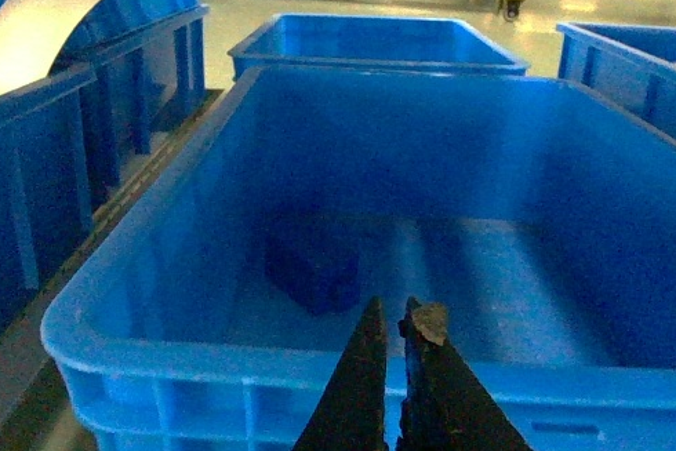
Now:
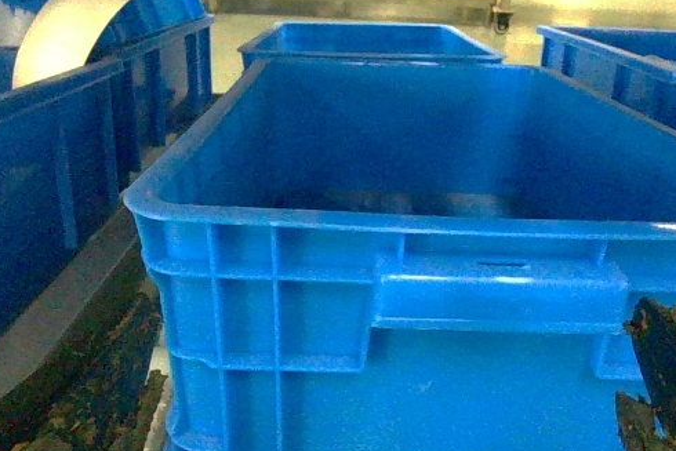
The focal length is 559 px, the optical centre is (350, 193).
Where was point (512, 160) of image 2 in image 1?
[534, 184]
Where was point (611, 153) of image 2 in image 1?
[662, 200]
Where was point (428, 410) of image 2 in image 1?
out of view
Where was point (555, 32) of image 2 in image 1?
[578, 31]
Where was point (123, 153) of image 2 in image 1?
[98, 166]
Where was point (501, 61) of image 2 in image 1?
[524, 72]
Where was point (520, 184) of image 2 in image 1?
[542, 210]
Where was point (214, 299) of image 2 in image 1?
out of view
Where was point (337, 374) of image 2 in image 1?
out of view
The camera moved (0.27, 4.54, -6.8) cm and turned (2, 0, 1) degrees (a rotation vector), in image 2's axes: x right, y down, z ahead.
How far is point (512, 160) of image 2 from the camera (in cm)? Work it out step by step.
Same point in image 1: (534, 184)
Lens distortion: small
Without the rotation = (534, 184) rotated by (-2, 0, -1) degrees = (534, 200)
Disparity in y = 200 - 160 = 40 px
Pixels from centre = 200 - 193 = 7 px
Depth = (focal length × move down - pixels from centre × move ahead) / disparity = (559 × 4.54 - 7 × (-6.8)) / 40 = (2537.86 - (-47.6)) / 40 = 2585.46 / 40 = 64.6 cm
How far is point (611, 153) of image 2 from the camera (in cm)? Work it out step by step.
Same point in image 1: (662, 200)
Lens distortion: small
Without the rotation = (662, 200) rotated by (-2, 0, -1) degrees = (663, 214)
Disparity in y = 214 - 153 = 61 px
Pixels from centre = 214 - 193 = 21 px
Depth = (focal length × move down - pixels from centre × move ahead) / disparity = (559 × 4.54 - 21 × (-6.8)) / 61 = (2537.86 - (-142.8)) / 61 = 2680.66 / 61 = 43.9 cm
